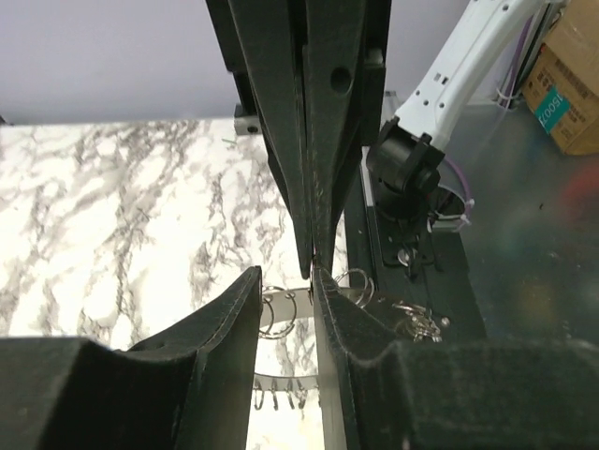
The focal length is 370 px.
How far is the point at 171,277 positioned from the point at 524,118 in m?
0.678

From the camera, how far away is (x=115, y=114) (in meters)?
0.772

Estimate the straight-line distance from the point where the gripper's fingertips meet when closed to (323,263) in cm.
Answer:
1.7

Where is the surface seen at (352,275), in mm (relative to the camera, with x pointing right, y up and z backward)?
(68, -62, -499)

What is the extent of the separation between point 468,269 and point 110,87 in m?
0.728

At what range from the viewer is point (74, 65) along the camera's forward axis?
68.6 cm

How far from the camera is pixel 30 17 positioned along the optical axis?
622mm

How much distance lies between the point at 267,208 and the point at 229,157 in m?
0.141

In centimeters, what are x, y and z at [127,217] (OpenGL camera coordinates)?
(-27.5, 2.0, -57.6)

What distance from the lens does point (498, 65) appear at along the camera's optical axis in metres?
0.672

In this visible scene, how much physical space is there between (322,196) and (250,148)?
54.2 cm

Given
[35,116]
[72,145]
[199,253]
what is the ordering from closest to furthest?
[199,253] → [72,145] → [35,116]

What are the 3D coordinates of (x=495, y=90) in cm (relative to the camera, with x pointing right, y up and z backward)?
(37.8, 27.1, -70.8)

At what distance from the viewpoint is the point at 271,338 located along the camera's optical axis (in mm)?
438

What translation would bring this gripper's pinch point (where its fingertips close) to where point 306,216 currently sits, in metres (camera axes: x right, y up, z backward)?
(0.008, 0.024, -0.002)

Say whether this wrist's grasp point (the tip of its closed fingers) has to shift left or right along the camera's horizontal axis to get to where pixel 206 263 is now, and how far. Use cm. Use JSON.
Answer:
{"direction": "left", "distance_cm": 12.9}

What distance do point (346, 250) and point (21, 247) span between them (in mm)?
487

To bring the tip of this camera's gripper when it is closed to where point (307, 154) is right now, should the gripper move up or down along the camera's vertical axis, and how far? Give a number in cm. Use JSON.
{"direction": "up", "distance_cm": 4.9}

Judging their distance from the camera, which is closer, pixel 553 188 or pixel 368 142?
pixel 368 142

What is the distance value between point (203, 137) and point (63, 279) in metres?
0.337

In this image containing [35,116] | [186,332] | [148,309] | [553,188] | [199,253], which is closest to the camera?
[186,332]

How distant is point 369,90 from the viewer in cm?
17.0

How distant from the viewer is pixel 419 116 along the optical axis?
1.399 ft

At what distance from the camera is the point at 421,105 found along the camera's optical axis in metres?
0.426

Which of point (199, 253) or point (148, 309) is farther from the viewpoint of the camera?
point (199, 253)

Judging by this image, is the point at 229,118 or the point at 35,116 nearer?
the point at 229,118

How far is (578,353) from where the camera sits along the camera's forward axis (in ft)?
0.108
